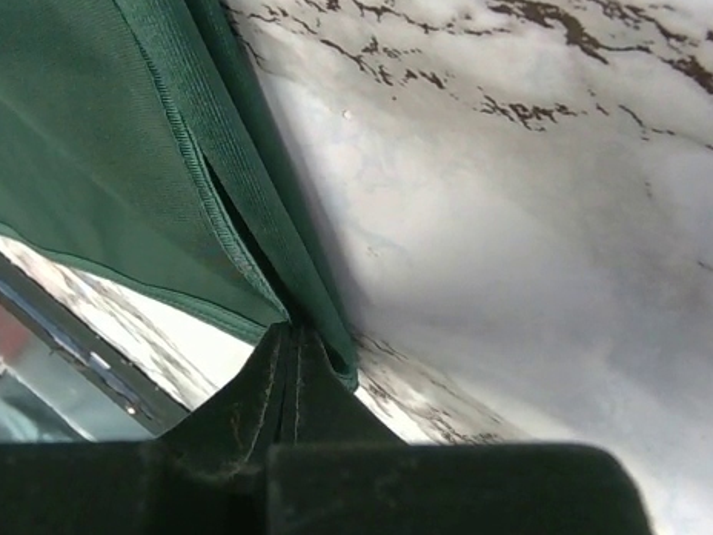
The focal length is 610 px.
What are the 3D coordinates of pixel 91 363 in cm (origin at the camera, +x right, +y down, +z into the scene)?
(-18.5, 6.7, 41.0)

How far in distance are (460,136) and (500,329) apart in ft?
0.15

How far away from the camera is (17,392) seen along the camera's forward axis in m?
1.01

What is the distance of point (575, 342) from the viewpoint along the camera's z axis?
11.1 cm

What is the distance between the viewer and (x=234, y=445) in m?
0.08

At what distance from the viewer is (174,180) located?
144mm

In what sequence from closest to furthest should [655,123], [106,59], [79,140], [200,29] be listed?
[655,123], [200,29], [106,59], [79,140]

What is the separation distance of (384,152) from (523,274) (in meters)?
0.03

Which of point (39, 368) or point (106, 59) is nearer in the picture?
point (106, 59)

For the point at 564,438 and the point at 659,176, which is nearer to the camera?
the point at 659,176

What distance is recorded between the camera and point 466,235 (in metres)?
0.11

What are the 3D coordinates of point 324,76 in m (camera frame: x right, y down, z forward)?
(-0.005, -0.032, 0.099)

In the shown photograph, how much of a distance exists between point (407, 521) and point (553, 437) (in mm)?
117

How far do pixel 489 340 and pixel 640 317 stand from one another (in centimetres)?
3.3

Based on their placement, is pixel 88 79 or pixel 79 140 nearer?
pixel 88 79

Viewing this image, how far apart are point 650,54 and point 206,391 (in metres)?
0.26

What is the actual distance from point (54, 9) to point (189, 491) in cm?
11.9

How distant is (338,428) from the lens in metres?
0.08

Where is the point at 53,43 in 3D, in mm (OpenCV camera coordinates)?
(-69, -51, 132)

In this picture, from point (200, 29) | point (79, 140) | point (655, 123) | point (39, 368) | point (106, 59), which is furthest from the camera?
point (39, 368)

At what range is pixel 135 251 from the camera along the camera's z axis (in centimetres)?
19.4

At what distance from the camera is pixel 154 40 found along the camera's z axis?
0.10 meters

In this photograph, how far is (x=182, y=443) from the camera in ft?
0.25
